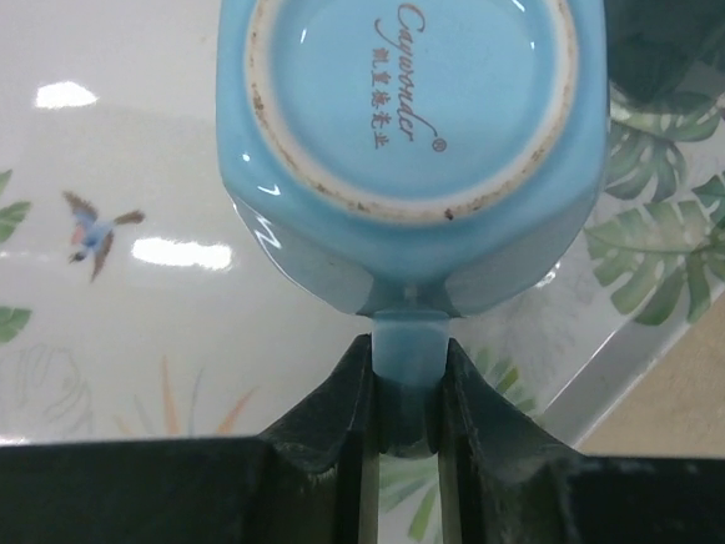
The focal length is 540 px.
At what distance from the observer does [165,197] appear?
20.5 centimetres

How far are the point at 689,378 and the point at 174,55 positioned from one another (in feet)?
0.732

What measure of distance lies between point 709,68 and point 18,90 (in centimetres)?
23.7

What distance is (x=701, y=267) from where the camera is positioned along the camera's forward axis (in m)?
0.177

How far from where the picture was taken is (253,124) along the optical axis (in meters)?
0.086

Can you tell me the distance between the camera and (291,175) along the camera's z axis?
85 mm

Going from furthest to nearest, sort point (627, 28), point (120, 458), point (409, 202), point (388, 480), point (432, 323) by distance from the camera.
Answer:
point (388, 480) > point (627, 28) > point (432, 323) > point (409, 202) > point (120, 458)

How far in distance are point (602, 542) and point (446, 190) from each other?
61 mm

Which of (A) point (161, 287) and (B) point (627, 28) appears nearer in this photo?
(B) point (627, 28)

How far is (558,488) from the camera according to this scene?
1.29 inches

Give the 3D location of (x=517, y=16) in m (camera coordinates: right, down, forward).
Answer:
(0.025, -0.041, 0.086)

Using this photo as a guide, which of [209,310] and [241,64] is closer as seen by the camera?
[241,64]

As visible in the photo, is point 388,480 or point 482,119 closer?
point 482,119

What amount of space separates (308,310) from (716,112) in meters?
0.164

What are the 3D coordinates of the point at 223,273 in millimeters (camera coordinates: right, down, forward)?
(-49, 1, 202)

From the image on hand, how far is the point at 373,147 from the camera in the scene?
0.281ft

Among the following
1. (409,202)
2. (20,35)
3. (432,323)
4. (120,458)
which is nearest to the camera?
(120,458)

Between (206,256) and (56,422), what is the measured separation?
0.083 meters

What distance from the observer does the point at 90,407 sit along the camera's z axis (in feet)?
0.679

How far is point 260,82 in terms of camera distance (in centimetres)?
8.6

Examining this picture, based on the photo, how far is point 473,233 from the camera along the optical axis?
8.5cm

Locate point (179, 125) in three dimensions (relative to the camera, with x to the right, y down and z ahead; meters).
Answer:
(-0.066, -0.053, 0.205)

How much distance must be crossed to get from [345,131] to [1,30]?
0.641 feet
